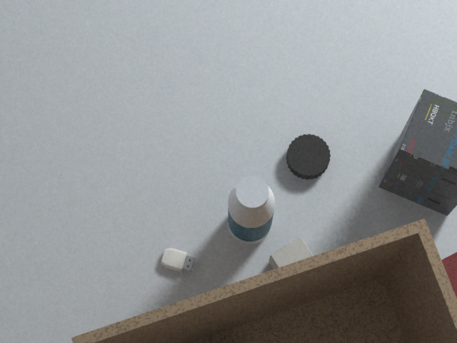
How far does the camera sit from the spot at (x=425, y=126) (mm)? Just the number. 970
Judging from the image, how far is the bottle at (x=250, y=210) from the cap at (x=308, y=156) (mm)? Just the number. 146
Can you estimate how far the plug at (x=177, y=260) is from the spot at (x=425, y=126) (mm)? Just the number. 284
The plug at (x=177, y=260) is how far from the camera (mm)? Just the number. 1067
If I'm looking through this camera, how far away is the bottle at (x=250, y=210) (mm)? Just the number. 966
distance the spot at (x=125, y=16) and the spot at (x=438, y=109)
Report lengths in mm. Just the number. 368
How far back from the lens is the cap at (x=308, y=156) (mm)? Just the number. 1089
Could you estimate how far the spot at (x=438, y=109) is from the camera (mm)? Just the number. 974
